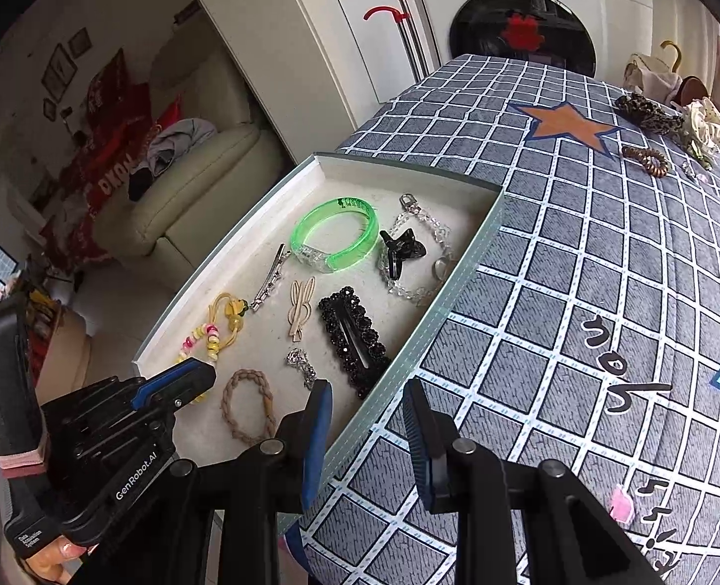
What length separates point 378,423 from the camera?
0.171 meters

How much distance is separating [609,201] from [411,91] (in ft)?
1.133

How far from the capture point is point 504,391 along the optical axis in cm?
15.6

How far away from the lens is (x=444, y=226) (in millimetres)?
230

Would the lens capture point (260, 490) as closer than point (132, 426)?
Yes

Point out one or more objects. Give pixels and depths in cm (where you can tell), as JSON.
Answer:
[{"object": "cream scrunchie", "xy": [711, 121]}, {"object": "leopard scrunchie", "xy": [646, 111]}, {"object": "braided tan band", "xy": [250, 406]}, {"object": "brown coil hair tie", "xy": [649, 160]}, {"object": "green bangle", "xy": [336, 232]}, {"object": "black beaded clip", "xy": [356, 341], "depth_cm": 19.5}]

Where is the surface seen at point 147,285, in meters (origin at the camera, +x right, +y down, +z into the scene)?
(-1.207, -0.062, 1.432)

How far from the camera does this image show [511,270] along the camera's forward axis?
196 mm

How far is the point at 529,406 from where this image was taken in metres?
0.146

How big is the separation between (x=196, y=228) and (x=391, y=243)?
34.99 inches

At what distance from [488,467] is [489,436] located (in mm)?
93

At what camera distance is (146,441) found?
0.354 ft

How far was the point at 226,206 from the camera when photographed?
39.20 inches

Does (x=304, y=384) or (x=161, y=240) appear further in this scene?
(x=161, y=240)

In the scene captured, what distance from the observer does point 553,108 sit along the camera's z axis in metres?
0.292

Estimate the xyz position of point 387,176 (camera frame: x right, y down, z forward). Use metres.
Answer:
(0.025, -0.108, 0.268)

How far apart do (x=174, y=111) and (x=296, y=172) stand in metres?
1.241

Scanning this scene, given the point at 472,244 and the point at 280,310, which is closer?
the point at 472,244
